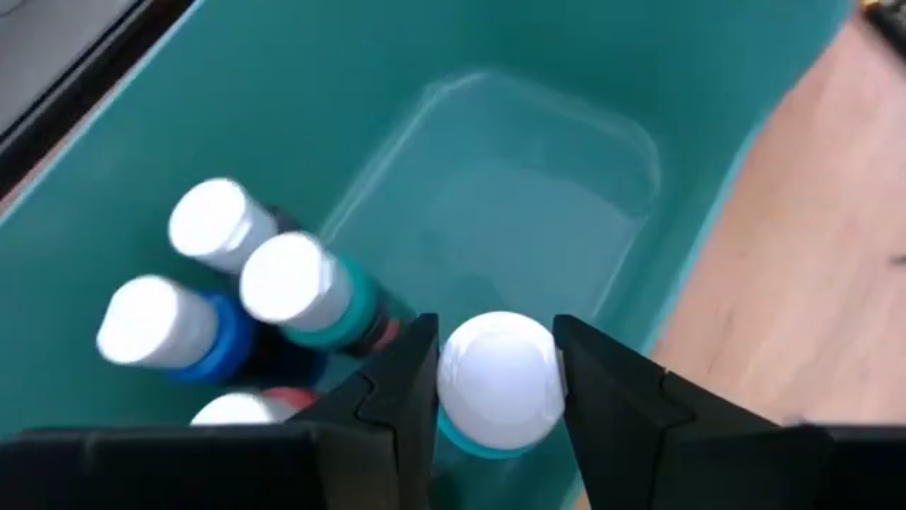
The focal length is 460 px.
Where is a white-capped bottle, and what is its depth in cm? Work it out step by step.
Location: (494, 386)
Opposite edges: (438, 385), (562, 385)
Apparent size = 562 - 438 = 124 px
Physical size ≈ 2.4 cm
Distance = focal length × physical size / apparent size = 460 × 2.4 / 124 = 8.9 cm
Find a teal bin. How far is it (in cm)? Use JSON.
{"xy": [568, 169], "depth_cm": 24.0}
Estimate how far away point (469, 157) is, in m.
0.25
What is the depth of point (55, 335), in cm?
14.9
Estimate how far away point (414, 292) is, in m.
0.23
